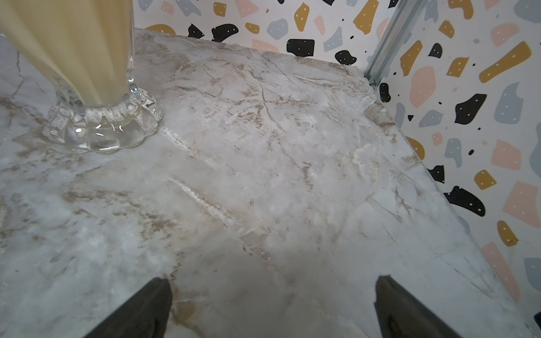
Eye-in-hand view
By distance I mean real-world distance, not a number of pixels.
A straight line from point (x=163, y=50) to point (x=244, y=244) would be 302 millimeters long.
Checking point (x=244, y=244) against point (x=163, y=50), the farther from the camera turns out to be point (x=163, y=50).
Behind point (x=147, y=172), at a greater camera distance, sits point (x=510, y=288), by 52 millimeters.
The image puts point (x=171, y=207) at a depth of 179 millimeters.
Between point (x=16, y=134) and point (x=493, y=189), the more distant from the lens is point (x=493, y=189).
The vector from point (x=16, y=134) to point (x=493, y=189) has a length of 508 millimeters.
